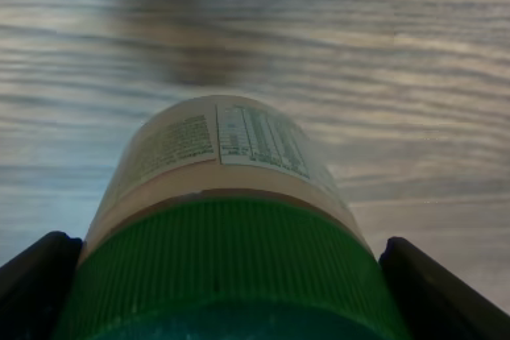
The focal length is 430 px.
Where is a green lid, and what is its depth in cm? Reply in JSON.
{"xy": [227, 265], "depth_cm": 6.6}
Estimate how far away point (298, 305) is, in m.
0.062
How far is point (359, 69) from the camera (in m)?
0.198
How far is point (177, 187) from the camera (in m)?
0.083
